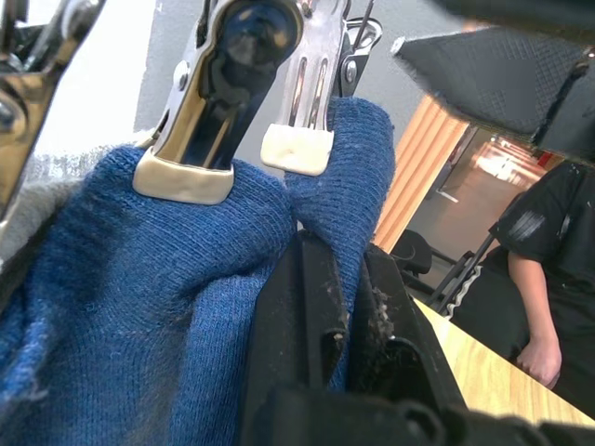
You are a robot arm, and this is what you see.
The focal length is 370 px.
> Pick the nearer of the surface at column 322, row 249 and the surface at column 539, row 322.
(A) the surface at column 322, row 249
(B) the surface at column 539, row 322
A
> I want to know how far the blue sock at column 140, row 308 is from the camera.
(A) 136 millimeters
(B) 231 millimeters
(C) 81 millimeters
C
> Checking: how far is the metal clips at column 297, row 93 from my camera right now?
(A) 49 millimeters
(B) 27 millimeters
(C) 89 millimeters
(D) 162 millimeters
C
> Tell me if the surface at column 537, row 252 is beyond 1900 millimeters from the camera.
(A) Yes
(B) No
B
> Along the viewing direction, how far away is the surface at column 537, row 33?
(A) 64 millimeters
(B) 41 millimeters
(C) 99 millimeters
(D) 27 millimeters
A
> What's the distance between the surface at column 485, row 73 and the metal clips at column 297, row 93?
(A) 53 millimeters
(B) 103 millimeters
(C) 199 millimeters
(D) 28 millimeters
A
> Not the pixel distance, the real one: how far is the blue sock at column 140, row 308 from the surface at column 539, row 322?
(A) 2164 millimeters
(B) 9691 millimeters
(C) 1022 millimeters
(D) 4579 millimeters
C
